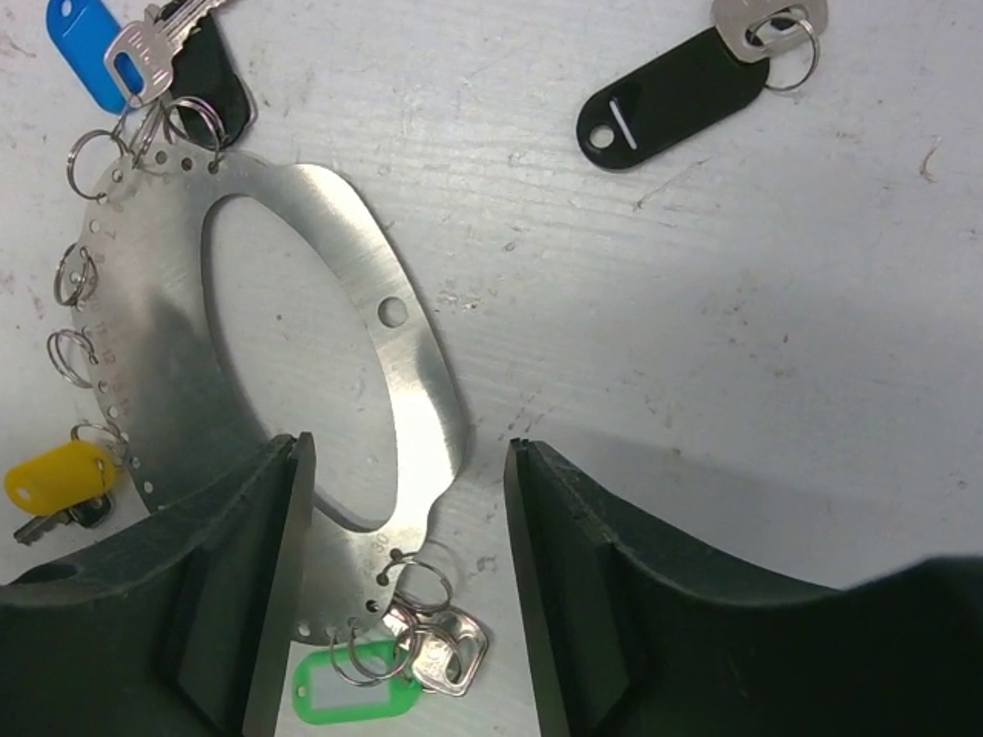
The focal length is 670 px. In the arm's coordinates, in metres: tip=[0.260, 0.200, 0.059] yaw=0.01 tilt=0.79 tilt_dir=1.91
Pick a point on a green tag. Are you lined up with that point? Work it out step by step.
Green tag: pixel (357, 685)
Where the gripper would land if lowered vertically: (465, 406)
Offset right in the picture: about -0.036 m
Offset up in the picture: about -0.098 m
Picture right, in the arm's axes = (cos(yaw), sin(yaw)) = (cos(0.01), sin(0.01)) = (1.000, 0.010)
Picture up, in the arm's axes = (-sin(yaw), cos(yaw)) = (-0.010, 1.000)
Move = offset right * picture right + offset up * picture up = -0.036 * (1.000, 0.010) + (-0.098) * (-0.010, 1.000) = (-0.035, -0.098) m
Goal = tip + move = (0.260, 0.200) + (-0.035, -0.098) = (0.225, 0.102) m
Length of the move = sqrt((-0.035)^2 + (-0.098)^2) = 0.104 m
Lined up (within 0.02 m)? 0.104 >= 0.02, so no
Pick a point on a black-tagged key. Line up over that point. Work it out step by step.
Black-tagged key: pixel (673, 105)
Where the gripper would land if lowered vertically: (465, 406)
Offset right in the picture: about 0.054 m
Offset up in the picture: about 0.081 m
Picture right, in the arm's axes = (cos(yaw), sin(yaw)) = (cos(0.01), sin(0.01)) = (1.000, 0.010)
Picture up, in the arm's axes = (-sin(yaw), cos(yaw)) = (-0.010, 1.000)
Move = offset right * picture right + offset up * picture up = 0.054 * (1.000, 0.010) + 0.081 * (-0.010, 1.000) = (0.053, 0.082) m
Goal = tip + move = (0.260, 0.200) + (0.053, 0.082) = (0.313, 0.282) m
Length of the move = sqrt(0.053^2 + 0.082^2) = 0.098 m
Lined up before moving (within 0.02 m)? 0.098 >= 0.02, so no
